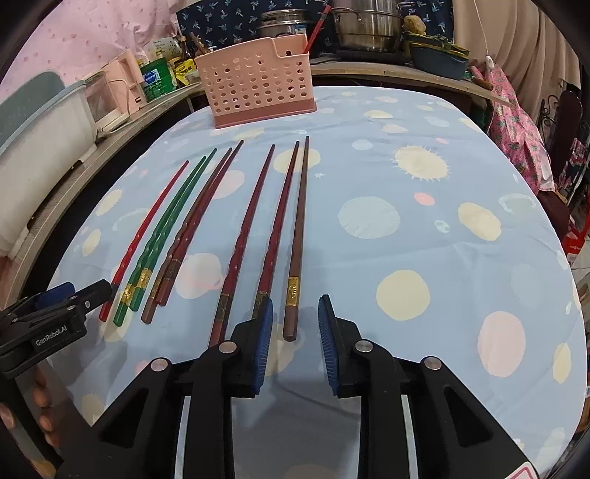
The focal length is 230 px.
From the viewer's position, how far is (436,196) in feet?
0.574

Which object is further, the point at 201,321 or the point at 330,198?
the point at 330,198

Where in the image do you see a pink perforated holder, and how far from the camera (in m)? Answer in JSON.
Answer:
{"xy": [254, 88], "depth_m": 0.302}

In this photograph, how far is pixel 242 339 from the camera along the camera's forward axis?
84 mm

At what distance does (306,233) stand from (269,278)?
0.045 m

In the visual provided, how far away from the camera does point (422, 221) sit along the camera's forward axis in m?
0.161

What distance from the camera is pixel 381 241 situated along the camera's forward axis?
0.514 ft

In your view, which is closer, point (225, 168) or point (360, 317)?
point (360, 317)

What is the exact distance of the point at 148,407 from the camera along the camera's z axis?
43 mm

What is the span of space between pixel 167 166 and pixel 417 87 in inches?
29.19

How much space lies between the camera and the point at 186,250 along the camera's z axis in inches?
7.12

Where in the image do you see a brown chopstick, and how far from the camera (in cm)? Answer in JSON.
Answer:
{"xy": [297, 235], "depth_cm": 16.8}

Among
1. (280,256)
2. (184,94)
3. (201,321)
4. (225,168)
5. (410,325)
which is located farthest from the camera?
(184,94)

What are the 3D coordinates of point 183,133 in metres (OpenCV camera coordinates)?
(-0.232, -0.236, 0.387)

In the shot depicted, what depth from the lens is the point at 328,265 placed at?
5.98 inches

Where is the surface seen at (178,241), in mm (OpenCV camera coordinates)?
(-105, -6, 185)

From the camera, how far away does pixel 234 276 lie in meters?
0.154

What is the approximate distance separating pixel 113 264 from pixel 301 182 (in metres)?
0.219

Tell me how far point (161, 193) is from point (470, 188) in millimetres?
355
